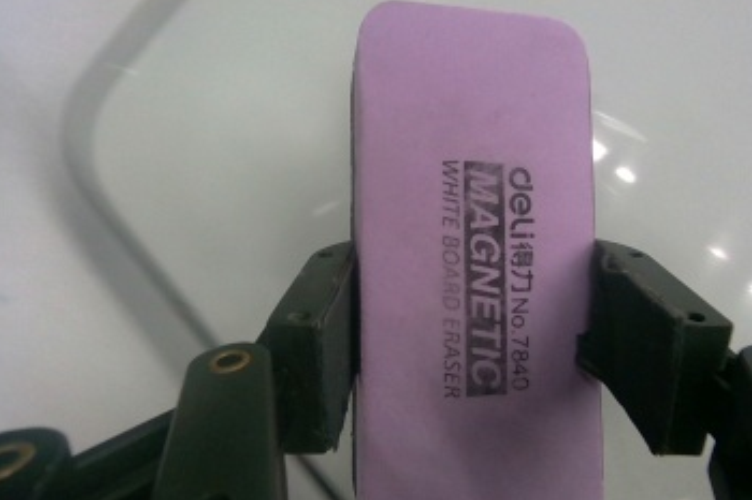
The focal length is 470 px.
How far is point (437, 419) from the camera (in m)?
0.089
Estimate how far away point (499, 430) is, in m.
0.091
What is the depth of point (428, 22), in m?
0.095
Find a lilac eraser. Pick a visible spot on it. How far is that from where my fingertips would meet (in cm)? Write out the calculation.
Where the fingertips would meet: at (470, 277), depth: about 11.2 cm
Lilac eraser: at (480, 417), depth: about 9.0 cm
Forward = object depth - fingertip depth = 9.0 - 11.2 = -2.2 cm
Right of the fingertips: about 0.0 cm
Down from the fingertips: about 2.6 cm
Total distance = sqrt(forward^2 + right^2 + down^2) = sqrt((-2.2)^2 + 0.0^2 + 2.6^2) = 3.4 cm
